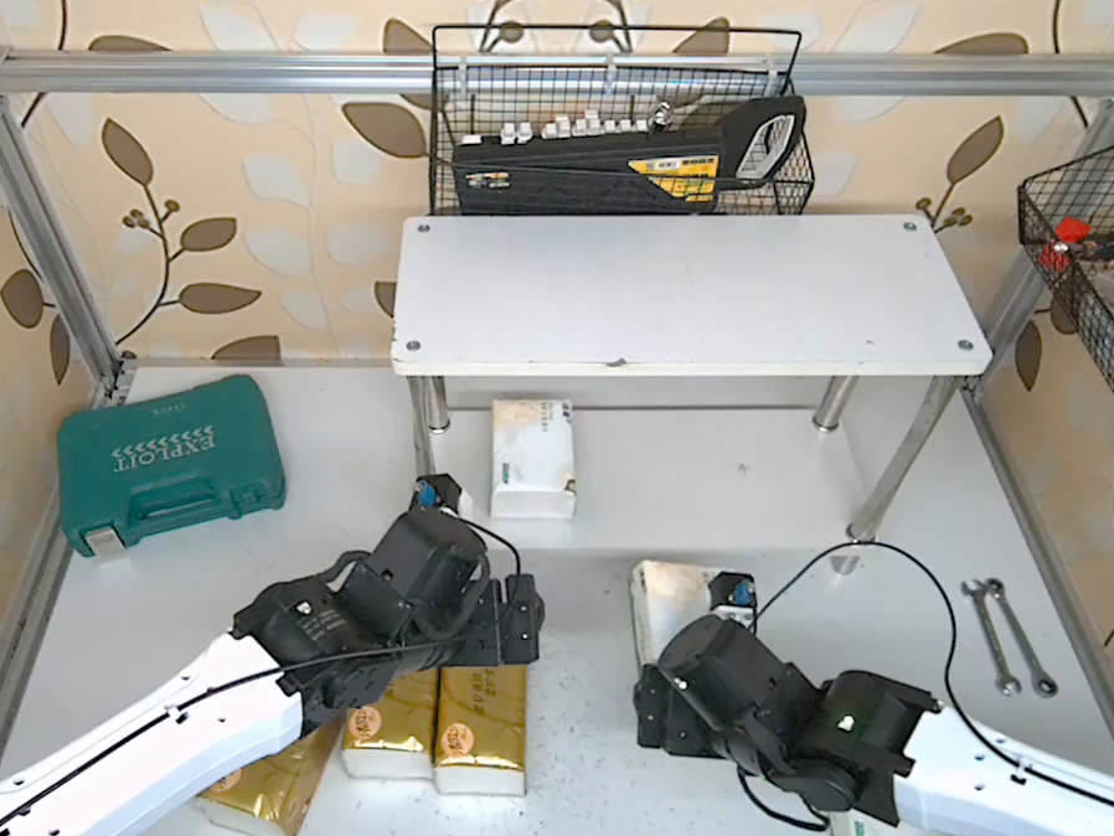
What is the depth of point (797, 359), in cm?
75.5
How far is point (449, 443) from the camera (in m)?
1.08
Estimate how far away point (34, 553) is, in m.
1.10
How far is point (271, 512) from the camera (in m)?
1.08
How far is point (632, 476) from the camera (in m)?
1.05
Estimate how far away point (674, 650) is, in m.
0.65
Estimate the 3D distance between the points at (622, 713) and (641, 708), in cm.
18.7
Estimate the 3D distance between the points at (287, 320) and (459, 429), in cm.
30.5
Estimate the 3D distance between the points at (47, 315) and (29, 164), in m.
0.19
